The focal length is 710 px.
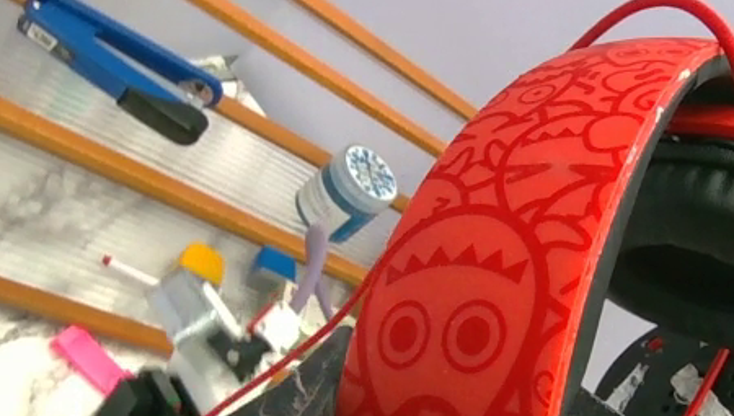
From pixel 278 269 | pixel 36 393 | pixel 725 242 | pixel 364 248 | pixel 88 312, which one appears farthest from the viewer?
pixel 278 269

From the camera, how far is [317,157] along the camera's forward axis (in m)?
0.72

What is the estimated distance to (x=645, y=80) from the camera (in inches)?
4.38

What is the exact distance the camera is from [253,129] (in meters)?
0.69

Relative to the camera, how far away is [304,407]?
10.0 cm

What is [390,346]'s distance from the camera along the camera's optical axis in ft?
0.33

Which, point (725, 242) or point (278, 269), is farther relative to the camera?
point (278, 269)

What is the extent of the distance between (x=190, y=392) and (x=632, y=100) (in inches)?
11.77

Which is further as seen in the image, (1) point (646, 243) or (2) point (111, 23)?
(2) point (111, 23)

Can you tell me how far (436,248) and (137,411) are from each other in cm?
28.7

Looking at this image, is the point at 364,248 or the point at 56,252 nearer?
the point at 56,252

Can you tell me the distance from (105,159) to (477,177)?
485 mm

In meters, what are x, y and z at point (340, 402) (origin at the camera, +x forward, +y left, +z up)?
(0.106, 0.004, -0.029)

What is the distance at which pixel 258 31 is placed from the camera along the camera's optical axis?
51.6 cm

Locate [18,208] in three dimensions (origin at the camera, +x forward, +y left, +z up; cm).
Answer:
(66.5, 29.9, -0.2)

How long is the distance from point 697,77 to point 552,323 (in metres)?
0.06

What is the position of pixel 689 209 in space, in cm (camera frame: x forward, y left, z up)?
(15.7, -7.6, 0.0)

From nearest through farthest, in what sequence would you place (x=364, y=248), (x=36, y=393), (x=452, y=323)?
1. (x=452, y=323)
2. (x=36, y=393)
3. (x=364, y=248)

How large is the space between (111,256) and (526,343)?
647mm

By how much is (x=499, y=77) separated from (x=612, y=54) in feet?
2.40

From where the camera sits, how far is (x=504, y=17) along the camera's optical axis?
81.4cm

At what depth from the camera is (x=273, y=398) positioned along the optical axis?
4.11 inches

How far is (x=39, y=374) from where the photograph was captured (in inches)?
23.21
